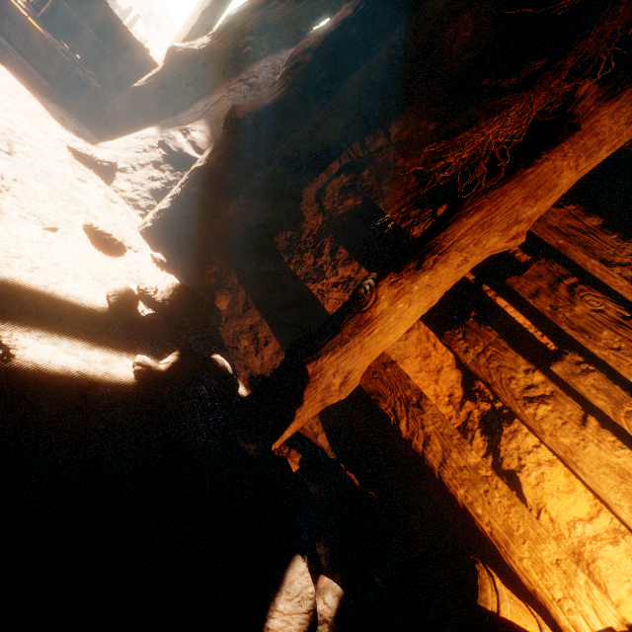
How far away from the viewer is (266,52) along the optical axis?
328 cm

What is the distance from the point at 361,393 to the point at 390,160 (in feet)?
6.35

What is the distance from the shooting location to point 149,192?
3.02 m

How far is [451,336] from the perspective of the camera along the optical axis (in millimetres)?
1829

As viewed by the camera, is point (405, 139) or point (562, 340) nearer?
point (562, 340)

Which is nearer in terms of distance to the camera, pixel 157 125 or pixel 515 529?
pixel 515 529

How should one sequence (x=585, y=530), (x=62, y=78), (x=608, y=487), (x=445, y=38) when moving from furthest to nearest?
1. (x=62, y=78)
2. (x=445, y=38)
3. (x=585, y=530)
4. (x=608, y=487)

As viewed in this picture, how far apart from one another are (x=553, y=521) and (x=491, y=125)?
215 cm

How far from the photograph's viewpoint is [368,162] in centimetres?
273

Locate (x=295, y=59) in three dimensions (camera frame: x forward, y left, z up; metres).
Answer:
(2.48, 0.16, 2.01)

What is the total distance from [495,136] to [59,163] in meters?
2.93

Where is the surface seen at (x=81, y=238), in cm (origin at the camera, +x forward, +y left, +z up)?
(196, 146, 48)

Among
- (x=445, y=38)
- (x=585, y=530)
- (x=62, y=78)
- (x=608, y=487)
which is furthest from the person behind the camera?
(x=62, y=78)

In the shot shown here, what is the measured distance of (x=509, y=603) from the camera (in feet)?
4.37

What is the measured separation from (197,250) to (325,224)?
1342mm

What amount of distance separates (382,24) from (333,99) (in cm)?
62

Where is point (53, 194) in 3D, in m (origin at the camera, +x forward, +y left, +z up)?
(2.05, 1.70, 0.79)

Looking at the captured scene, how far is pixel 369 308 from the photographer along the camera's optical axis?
1.64 m

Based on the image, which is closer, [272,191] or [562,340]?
[562,340]

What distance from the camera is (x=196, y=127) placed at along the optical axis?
3.17 m

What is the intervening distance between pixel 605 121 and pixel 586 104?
0.13m

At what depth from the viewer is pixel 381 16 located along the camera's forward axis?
2.43 metres

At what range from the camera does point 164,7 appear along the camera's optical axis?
73562mm
